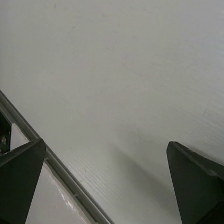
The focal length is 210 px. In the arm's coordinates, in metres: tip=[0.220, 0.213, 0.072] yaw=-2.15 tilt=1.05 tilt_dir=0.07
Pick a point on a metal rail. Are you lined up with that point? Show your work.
Metal rail: at (50, 157)
Spot straight below the gripper: (152, 137)
Gap right in the picture ≈ -0.200 m
Gap up in the picture ≈ -0.063 m
Picture right, in the arm's axes = (cos(yaw), sin(yaw)) = (cos(-2.15), sin(-2.15)) = (-0.547, -0.837)
Picture up, in the arm's axes = (-sin(yaw), cos(yaw)) = (0.837, -0.547)
Move = gap right × picture right + gap up × picture up = -0.200 × (-0.547, -0.837) + (-0.063) × (0.837, -0.547) = (0.057, 0.202) m
Target = tip + move = (0.220, 0.213) + (0.057, 0.202) = (0.277, 0.415) m
Distance to move = √(0.057² + 0.202²) = 0.210 m
Lined up (within 0.02 m)? 0.210 ≥ 0.02, so no
